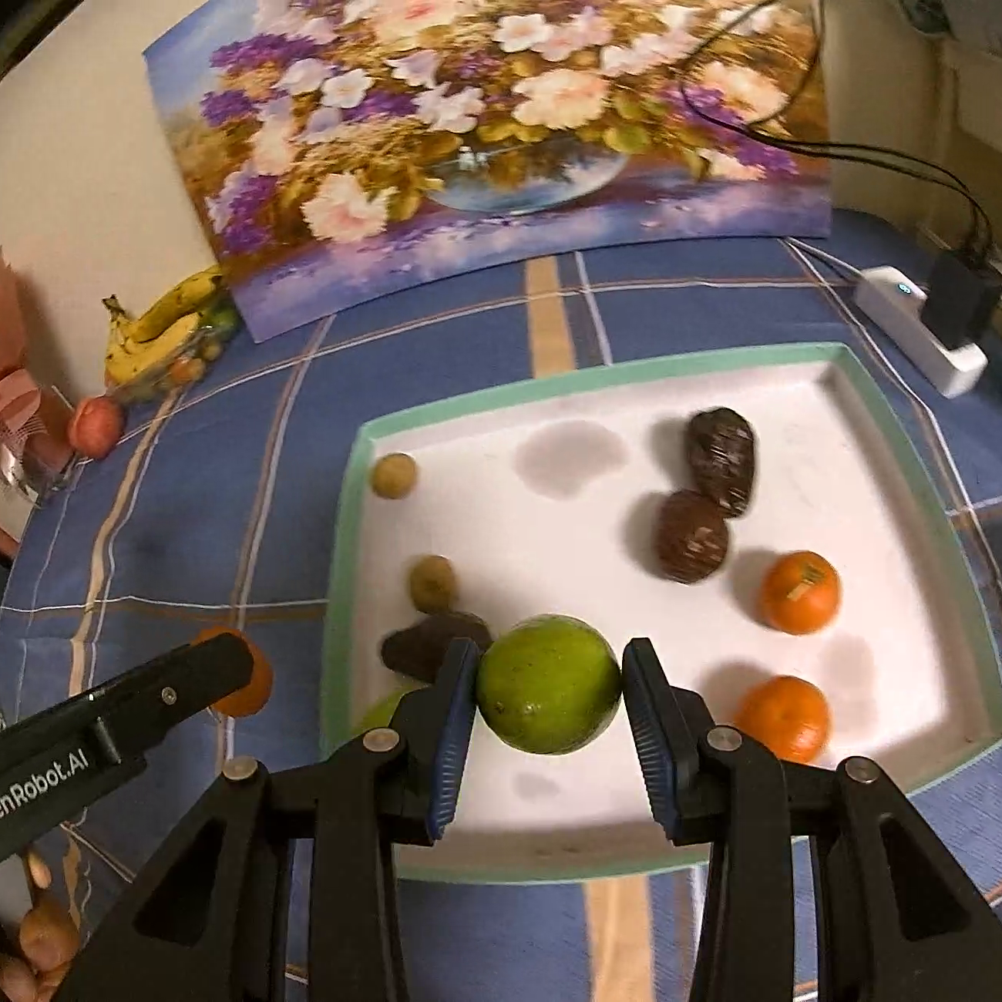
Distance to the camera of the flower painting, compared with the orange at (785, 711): farther.
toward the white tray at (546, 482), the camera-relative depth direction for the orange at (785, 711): farther
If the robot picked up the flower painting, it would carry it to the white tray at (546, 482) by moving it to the right in the frame.
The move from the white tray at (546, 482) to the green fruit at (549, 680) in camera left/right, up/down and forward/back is 0.1 centimeters to the right, 5.8 centimeters down and 14.1 centimeters back.
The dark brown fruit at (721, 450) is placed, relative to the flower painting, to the right in this shot.
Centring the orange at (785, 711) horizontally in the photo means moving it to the left.
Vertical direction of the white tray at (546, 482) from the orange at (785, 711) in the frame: up
